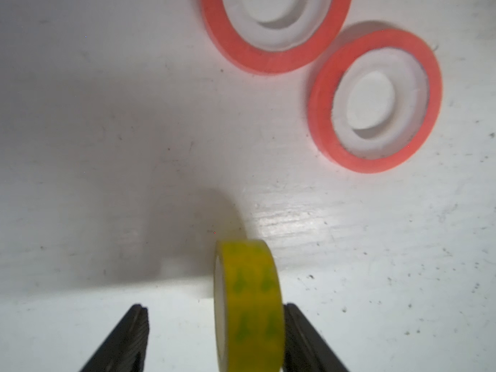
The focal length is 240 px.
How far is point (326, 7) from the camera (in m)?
0.088
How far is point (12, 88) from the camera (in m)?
0.090
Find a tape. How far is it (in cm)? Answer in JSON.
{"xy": [390, 51], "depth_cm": 9.3}
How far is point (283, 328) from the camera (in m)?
0.074
